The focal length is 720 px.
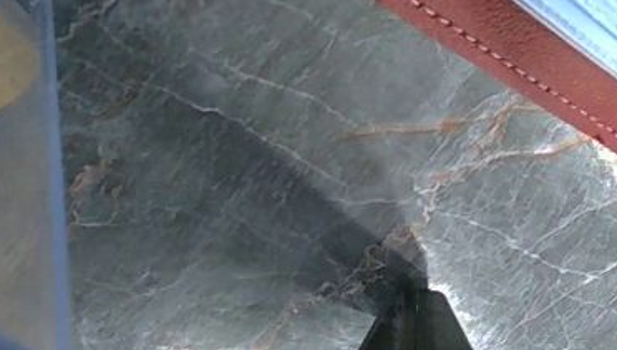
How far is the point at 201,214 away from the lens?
12.3 cm

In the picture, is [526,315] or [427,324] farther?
[526,315]

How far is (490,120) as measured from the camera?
0.126 meters

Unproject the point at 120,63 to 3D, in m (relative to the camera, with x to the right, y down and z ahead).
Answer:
(-0.025, -0.015, 0.104)

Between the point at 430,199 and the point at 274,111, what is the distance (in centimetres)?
3.7

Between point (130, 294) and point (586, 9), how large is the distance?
8.8 cm

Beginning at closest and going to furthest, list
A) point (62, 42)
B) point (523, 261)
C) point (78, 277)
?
point (62, 42)
point (78, 277)
point (523, 261)

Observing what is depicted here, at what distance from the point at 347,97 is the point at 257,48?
17 millimetres

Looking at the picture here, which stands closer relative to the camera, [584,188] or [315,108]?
[315,108]

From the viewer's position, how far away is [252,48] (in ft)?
0.353

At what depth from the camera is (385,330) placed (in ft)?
0.379

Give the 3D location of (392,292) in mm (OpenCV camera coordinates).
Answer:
(17, 24, 146)

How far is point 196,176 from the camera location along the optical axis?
0.387 feet

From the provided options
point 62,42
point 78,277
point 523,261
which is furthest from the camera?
point 523,261

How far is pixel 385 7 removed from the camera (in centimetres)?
10.9

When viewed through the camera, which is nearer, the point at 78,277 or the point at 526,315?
the point at 78,277

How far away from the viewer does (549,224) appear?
0.146 m

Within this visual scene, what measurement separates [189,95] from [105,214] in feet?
0.080

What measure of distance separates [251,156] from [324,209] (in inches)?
0.71

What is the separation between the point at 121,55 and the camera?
10.4 centimetres

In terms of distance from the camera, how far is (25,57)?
0.083 m

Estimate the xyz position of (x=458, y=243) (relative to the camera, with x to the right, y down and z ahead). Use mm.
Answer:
(30, 14, 142)

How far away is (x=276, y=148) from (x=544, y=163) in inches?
2.11
